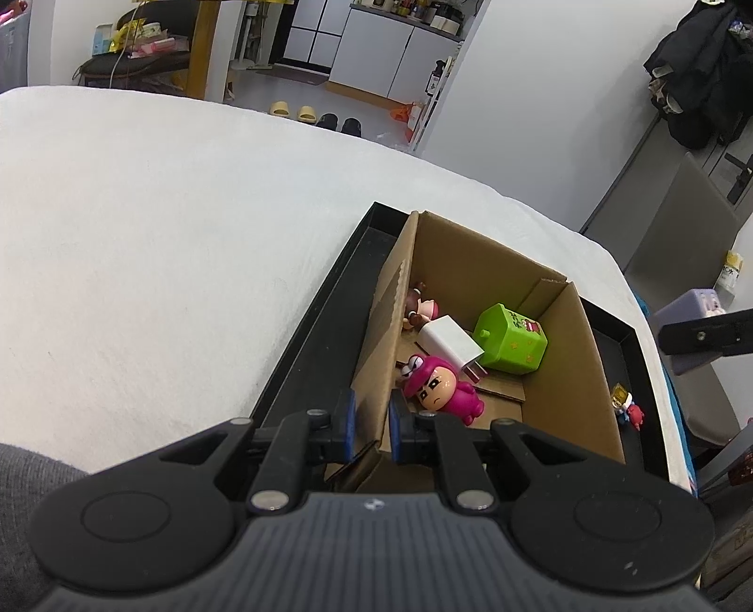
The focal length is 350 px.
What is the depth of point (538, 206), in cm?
160.8
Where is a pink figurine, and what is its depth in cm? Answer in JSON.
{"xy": [440, 389], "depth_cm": 24.2}
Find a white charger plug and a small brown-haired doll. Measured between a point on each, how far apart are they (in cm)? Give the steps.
White charger plug: pixel (452, 346), depth ≈ 28.1 cm
Small brown-haired doll: pixel (421, 306), depth ≈ 30.2 cm
Difference across the image ≈ 4.0 cm
Depth difference = 30.2 − 28.1 = 2.1 cm
Distance = √(difference across the image² + depth difference²) = √(4.0² + 2.1²) = 4.5 cm
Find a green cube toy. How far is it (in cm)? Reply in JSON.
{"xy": [511, 339], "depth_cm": 27.8}
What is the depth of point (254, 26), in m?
2.246
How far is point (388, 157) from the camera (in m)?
0.601
